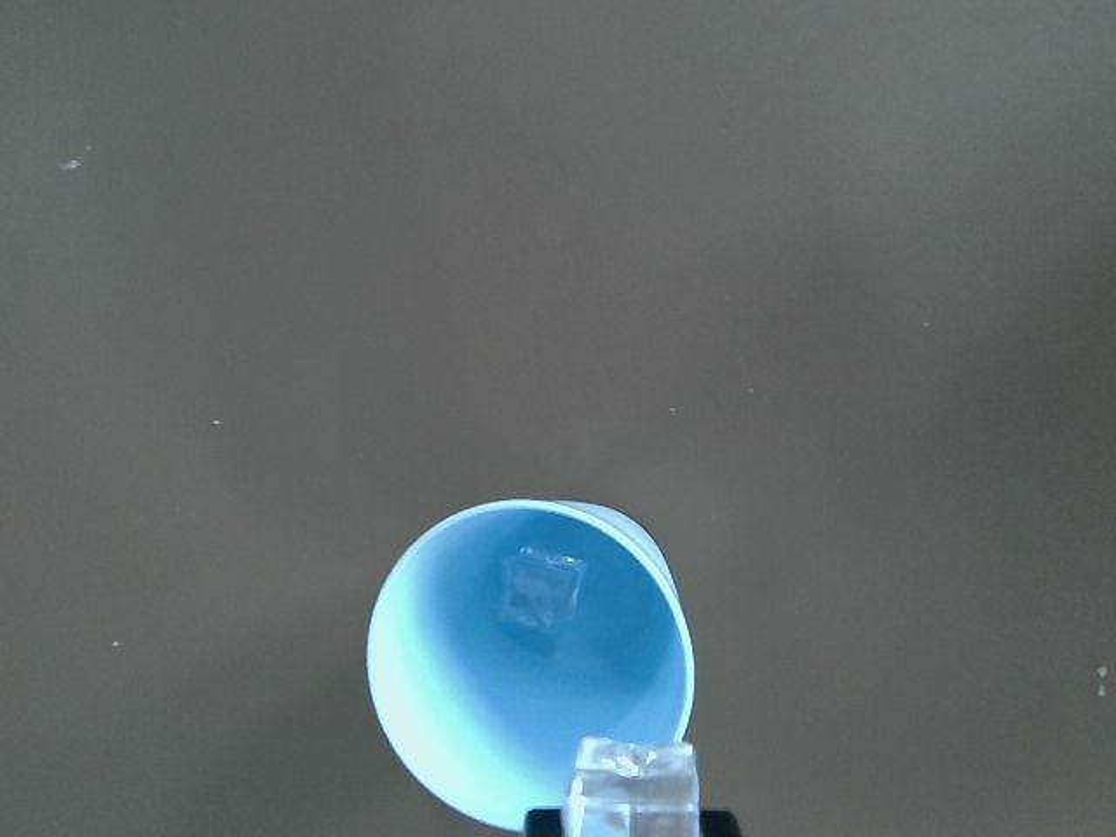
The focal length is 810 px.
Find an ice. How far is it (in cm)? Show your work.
Location: (630, 789)
Opposite edges: (571, 787), (698, 787)
Span in pixels = 698 − 571 = 127 px
Real span ≈ 2.1 cm
Depth = focal length × real span / span in pixels = 810 × 2.1 / 127 = 13.4 cm
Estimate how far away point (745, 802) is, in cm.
25.6
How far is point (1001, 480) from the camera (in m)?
0.240
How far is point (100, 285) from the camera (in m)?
0.304
